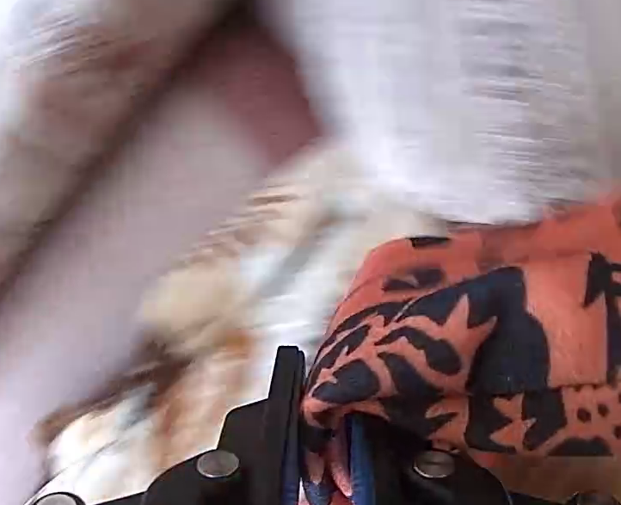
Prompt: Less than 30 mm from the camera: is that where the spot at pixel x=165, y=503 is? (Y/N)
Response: N

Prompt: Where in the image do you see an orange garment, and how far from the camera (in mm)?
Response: x=567, y=353, 89 mm

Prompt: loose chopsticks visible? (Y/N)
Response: N

